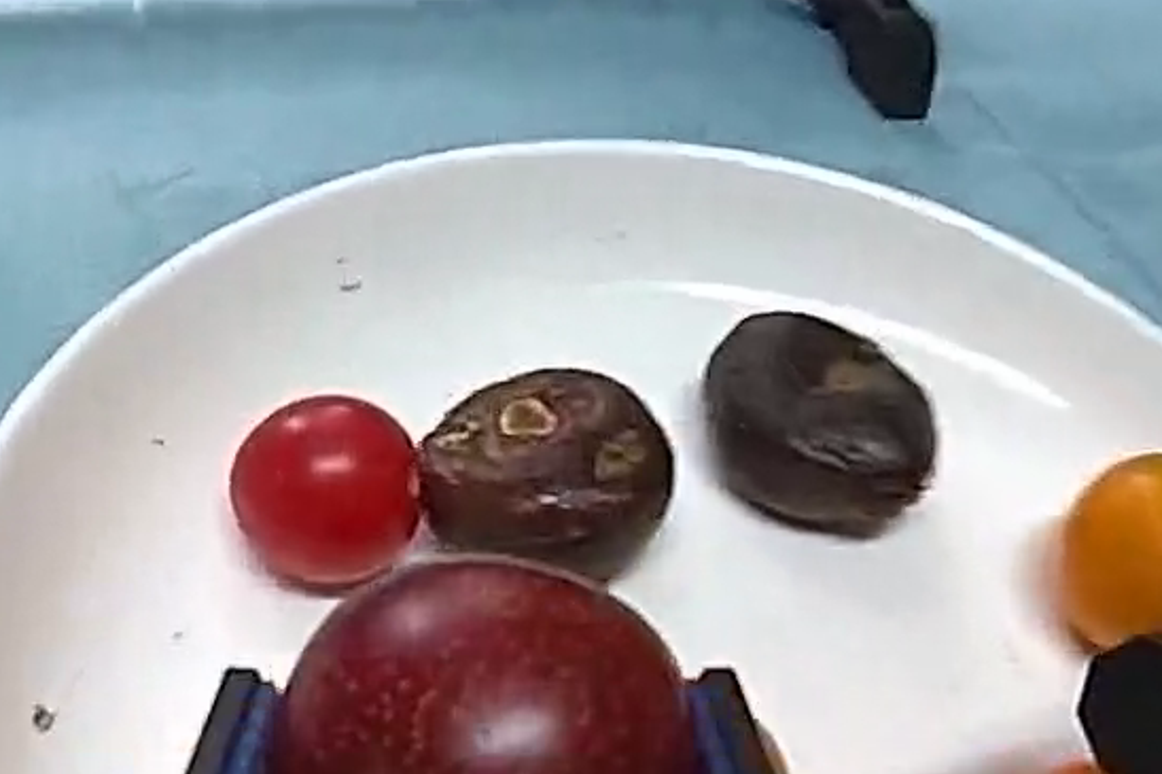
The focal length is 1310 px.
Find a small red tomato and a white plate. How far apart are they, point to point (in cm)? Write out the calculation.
Small red tomato: at (325, 471), depth ≈ 20.2 cm
White plate: at (90, 596), depth ≈ 19.7 cm
Offset across the image ≈ 4.2 cm
Depth offset = 20.2 - 19.7 = 0.5 cm
Total distance = √(offset across the image² + depth offset²) = √(4.2² + 0.5²) = 4.2 cm
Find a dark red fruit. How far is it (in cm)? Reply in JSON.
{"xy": [478, 741], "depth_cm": 9.7}
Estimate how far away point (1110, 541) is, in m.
0.210
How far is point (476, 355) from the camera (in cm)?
25.6
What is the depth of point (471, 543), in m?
0.212
